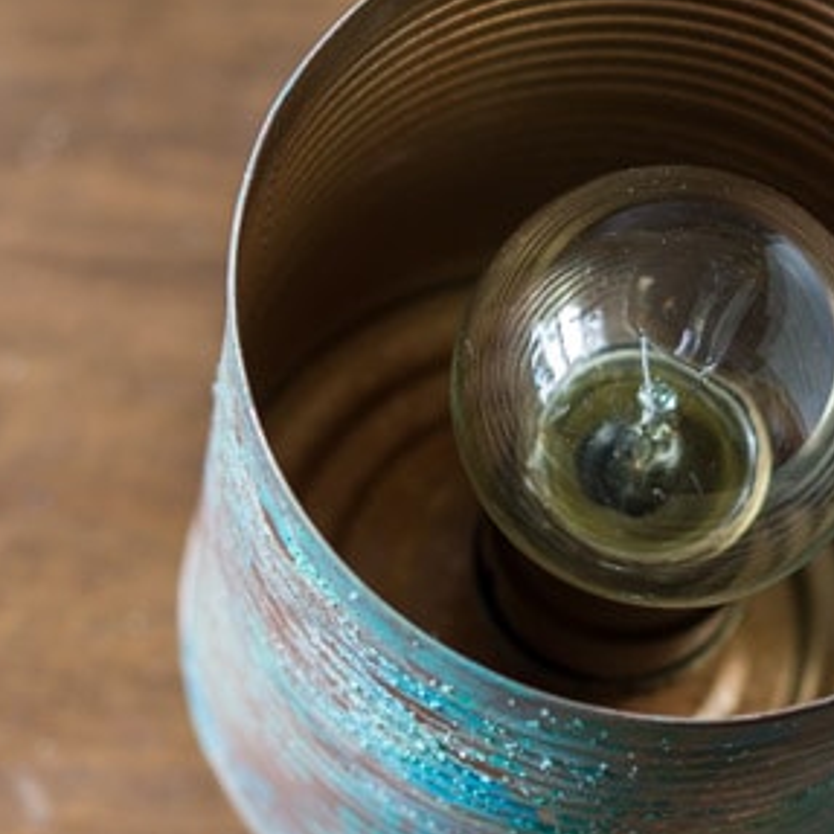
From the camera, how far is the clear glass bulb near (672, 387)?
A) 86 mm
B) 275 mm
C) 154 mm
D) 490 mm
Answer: D) 490 mm
